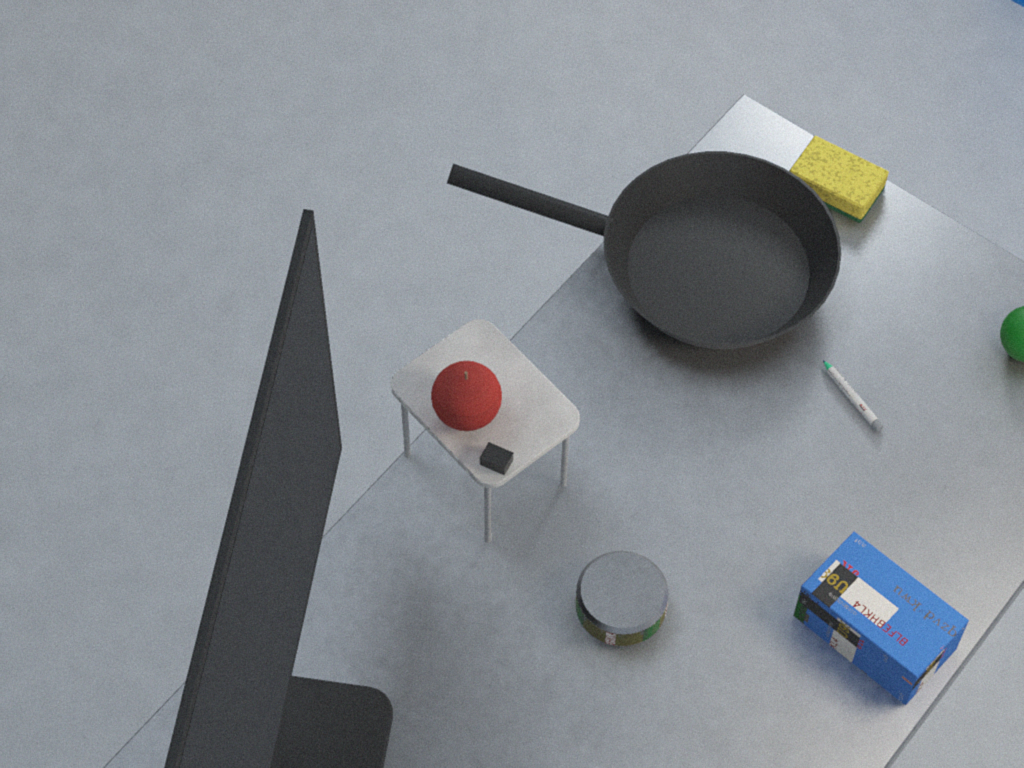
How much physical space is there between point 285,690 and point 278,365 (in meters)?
0.358

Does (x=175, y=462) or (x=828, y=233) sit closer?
(x=828, y=233)

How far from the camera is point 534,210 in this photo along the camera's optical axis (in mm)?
2180

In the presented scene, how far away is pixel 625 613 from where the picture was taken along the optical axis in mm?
1958

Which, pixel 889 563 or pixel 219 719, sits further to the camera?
pixel 889 563

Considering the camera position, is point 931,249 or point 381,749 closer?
point 381,749

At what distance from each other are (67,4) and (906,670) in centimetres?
192.8

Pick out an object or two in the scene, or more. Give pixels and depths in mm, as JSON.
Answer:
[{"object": "box", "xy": [880, 617], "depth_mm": 1926}, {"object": "can", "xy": [621, 598], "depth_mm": 1966}]

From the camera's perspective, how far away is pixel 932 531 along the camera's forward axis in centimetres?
204.5

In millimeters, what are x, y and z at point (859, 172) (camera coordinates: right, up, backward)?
(362, 220, -2234)

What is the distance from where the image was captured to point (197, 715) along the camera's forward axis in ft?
4.788

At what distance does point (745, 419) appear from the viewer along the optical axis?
210.9cm

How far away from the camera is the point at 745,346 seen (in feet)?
7.028

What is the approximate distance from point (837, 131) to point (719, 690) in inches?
55.75

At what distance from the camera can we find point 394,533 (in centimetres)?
204.0

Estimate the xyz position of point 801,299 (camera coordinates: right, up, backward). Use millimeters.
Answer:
(294, 86, -2179)

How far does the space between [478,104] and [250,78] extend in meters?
0.346

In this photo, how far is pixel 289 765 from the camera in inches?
75.02
